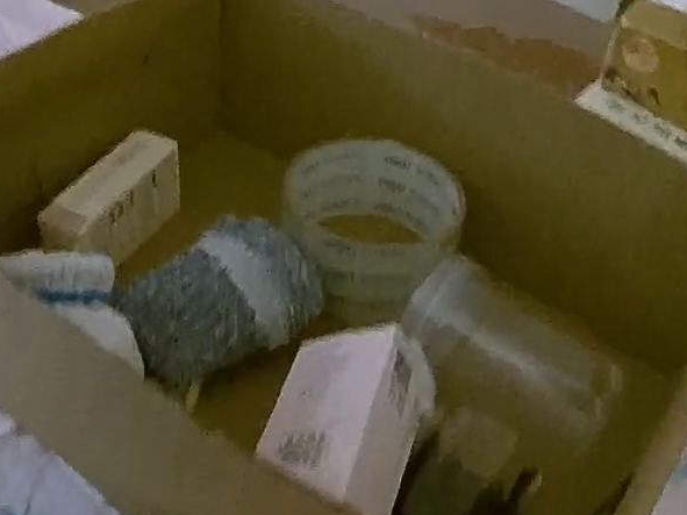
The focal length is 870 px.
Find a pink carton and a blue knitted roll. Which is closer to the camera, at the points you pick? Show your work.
Pink carton: pixel (351, 423), depth ~ 25.5 cm
Blue knitted roll: pixel (217, 301), depth ~ 34.1 cm
Compare the depths: 25.5 < 34.1
Closer to the camera: pink carton
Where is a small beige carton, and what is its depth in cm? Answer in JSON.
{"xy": [113, 197], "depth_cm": 37.3}
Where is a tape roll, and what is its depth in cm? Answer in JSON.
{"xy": [374, 214], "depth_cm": 43.0}
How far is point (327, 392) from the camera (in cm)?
27.1
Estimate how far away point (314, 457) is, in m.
0.250
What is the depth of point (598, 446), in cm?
34.3
